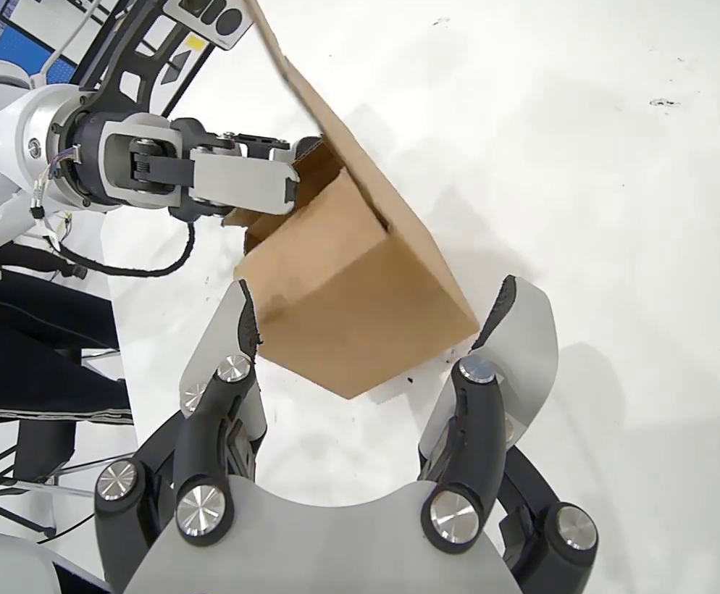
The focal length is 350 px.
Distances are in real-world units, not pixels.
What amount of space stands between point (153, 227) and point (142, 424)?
24.5cm

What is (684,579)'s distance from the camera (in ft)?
0.404

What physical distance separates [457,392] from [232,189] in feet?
0.445

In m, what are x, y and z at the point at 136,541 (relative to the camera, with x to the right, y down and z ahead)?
(-0.043, 0.048, 0.066)

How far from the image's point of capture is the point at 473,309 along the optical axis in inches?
7.58

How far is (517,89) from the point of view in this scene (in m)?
0.210

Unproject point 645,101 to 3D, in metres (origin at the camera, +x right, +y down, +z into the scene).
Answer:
(0.146, -0.099, 0.170)

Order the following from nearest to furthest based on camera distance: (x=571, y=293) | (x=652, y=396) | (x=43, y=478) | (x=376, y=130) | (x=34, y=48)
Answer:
(x=652, y=396) < (x=571, y=293) < (x=376, y=130) < (x=43, y=478) < (x=34, y=48)

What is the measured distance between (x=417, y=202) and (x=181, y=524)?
0.688 ft

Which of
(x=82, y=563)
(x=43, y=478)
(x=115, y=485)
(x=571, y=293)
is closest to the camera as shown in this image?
(x=115, y=485)

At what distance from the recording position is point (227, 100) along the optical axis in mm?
419

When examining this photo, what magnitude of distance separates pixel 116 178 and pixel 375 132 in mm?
181

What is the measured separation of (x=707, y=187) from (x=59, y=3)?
13.031 ft

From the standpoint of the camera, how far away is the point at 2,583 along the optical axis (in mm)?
318

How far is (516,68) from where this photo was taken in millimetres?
214

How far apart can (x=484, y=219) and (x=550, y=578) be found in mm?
170

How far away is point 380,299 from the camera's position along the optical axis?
0.456 ft

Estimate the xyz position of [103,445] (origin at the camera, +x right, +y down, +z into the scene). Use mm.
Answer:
(-1044, 605, 1377)

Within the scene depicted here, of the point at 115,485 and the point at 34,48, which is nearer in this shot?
the point at 115,485

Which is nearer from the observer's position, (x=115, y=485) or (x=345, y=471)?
(x=115, y=485)

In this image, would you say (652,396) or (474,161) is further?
(474,161)

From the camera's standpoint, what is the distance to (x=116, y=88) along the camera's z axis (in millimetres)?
193

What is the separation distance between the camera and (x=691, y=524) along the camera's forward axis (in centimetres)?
12.7
